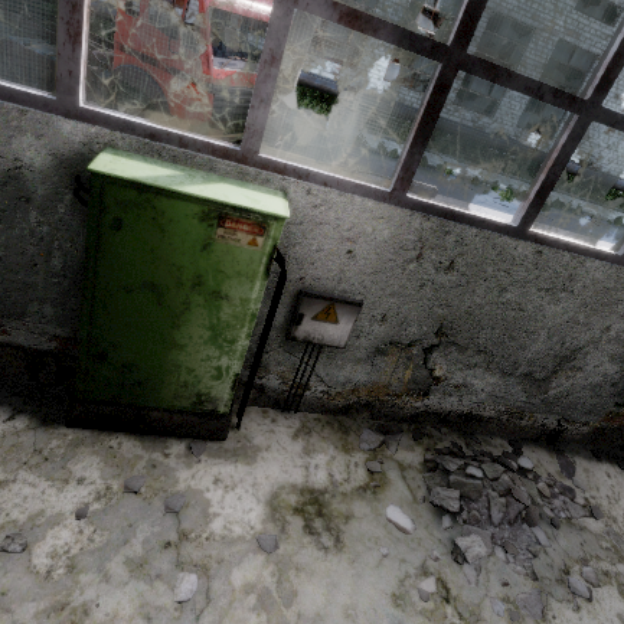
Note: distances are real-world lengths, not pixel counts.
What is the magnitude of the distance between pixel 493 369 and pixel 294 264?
8.93 ft

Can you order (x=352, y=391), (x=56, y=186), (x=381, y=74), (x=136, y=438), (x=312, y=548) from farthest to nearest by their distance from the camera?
(x=381, y=74) → (x=352, y=391) → (x=136, y=438) → (x=312, y=548) → (x=56, y=186)

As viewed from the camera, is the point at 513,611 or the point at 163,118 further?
the point at 163,118

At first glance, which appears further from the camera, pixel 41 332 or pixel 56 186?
pixel 41 332

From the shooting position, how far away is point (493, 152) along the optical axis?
2679 centimetres

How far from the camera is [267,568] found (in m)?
3.88

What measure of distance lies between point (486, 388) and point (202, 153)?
4.07 meters

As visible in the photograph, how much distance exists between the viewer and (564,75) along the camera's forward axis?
94.1 ft

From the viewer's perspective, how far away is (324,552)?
162 inches

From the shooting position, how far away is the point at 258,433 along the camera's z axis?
4.93 m

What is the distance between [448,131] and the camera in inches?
885

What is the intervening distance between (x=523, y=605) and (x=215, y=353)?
3536 millimetres

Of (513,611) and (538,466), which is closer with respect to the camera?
(513,611)

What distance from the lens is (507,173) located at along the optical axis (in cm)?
2243

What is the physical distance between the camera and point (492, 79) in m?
3.40

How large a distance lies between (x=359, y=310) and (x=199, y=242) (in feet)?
5.69

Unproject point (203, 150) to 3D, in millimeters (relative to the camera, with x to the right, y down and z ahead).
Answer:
(-827, -1262, 3544)

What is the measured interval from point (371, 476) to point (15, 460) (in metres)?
3.18

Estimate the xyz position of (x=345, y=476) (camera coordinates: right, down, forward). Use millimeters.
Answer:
(353, 1638, 4794)

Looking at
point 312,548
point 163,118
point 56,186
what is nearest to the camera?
point 56,186

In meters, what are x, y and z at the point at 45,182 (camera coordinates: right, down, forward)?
(-2.00, -0.99, 3.55)

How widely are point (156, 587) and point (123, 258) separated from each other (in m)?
2.39

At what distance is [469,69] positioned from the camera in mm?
3340
